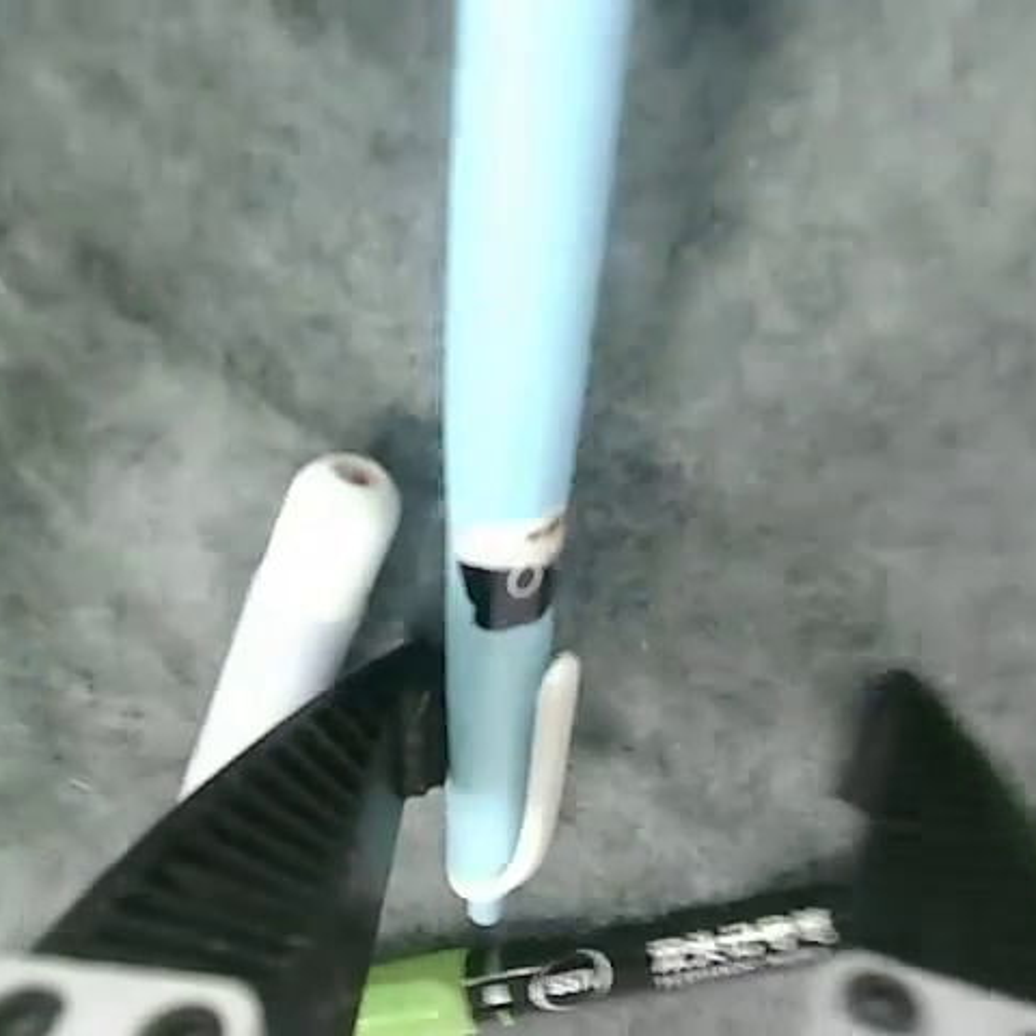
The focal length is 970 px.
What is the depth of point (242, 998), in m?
0.07
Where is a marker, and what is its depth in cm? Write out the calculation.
Position in the image: (342, 508)
Edges: (240, 615), (343, 654)
Apparent span = √((343 - 240)² + (654 - 615)²) = 110 px
True span ≈ 1.2 cm
Distance from the camera = focal length × true span / apparent span = 970 × 1.2 / 110 = 10.6 cm
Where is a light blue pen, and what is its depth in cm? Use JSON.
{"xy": [538, 63], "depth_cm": 6.1}
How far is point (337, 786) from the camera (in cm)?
9.8
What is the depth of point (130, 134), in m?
0.09
